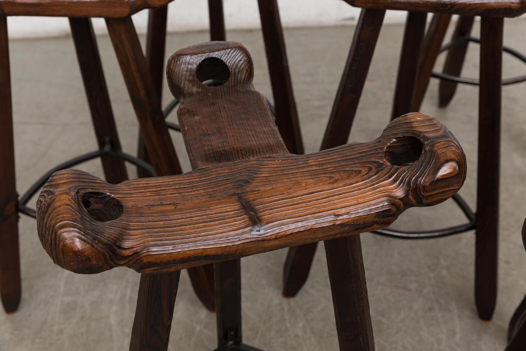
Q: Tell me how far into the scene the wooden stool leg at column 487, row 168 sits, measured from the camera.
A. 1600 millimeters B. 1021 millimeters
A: A
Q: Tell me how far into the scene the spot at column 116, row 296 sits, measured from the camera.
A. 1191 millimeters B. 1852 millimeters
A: B
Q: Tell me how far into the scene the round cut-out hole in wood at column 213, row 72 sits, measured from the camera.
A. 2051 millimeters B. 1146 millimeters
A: B
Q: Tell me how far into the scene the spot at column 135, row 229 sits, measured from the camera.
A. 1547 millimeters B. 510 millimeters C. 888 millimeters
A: C
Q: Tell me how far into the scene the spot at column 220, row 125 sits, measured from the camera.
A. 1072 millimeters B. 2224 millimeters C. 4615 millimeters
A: A
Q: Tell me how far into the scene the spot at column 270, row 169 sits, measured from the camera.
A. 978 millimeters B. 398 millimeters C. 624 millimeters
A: A
